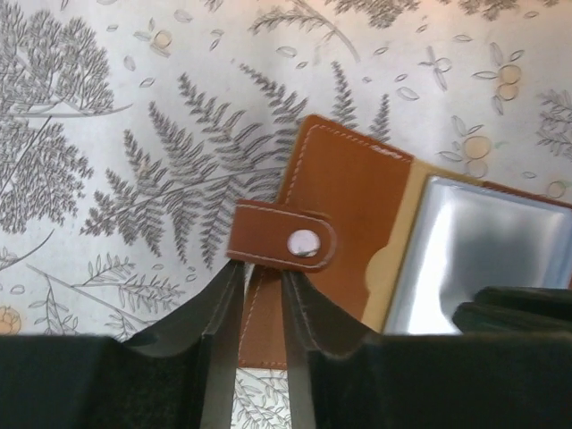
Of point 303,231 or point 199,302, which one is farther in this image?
point 303,231

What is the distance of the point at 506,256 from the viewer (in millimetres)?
175

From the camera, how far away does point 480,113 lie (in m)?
0.183

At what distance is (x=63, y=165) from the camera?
17.9 cm

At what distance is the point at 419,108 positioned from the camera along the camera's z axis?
7.16 inches

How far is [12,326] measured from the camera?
0.182 meters

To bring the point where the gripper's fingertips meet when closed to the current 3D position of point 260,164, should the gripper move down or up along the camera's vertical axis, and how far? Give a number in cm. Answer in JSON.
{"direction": "up", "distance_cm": 4.4}

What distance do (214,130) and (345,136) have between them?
63mm

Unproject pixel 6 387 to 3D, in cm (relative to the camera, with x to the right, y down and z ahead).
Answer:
(-2.2, 1.4, 2.9)

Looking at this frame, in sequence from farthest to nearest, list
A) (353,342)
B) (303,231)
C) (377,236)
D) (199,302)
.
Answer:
(377,236) → (303,231) → (199,302) → (353,342)

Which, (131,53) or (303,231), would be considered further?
(131,53)

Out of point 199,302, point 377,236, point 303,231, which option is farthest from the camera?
point 377,236

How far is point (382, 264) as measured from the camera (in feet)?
0.572

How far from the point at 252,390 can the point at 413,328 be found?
3.27 inches

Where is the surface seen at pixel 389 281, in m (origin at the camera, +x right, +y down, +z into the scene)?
(0.047, 0.031, 0.178)

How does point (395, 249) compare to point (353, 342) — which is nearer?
point (353, 342)

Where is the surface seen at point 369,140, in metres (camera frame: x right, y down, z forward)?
(0.035, -0.031, 0.163)

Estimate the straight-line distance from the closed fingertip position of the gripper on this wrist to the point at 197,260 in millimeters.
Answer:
48

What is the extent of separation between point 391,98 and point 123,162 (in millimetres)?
130

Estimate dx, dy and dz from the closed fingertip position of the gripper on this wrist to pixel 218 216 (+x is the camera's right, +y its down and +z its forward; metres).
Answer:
(-0.023, -0.019, 0.033)

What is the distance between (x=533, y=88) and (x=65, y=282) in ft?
0.790

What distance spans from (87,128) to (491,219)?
19.2 cm

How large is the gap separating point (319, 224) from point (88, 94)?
130 millimetres

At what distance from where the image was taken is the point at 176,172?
180 mm

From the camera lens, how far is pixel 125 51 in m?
0.177

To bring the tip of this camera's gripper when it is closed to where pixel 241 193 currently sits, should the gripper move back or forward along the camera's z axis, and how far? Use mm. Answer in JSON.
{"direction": "forward", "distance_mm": 33}

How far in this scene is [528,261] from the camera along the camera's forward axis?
0.175m
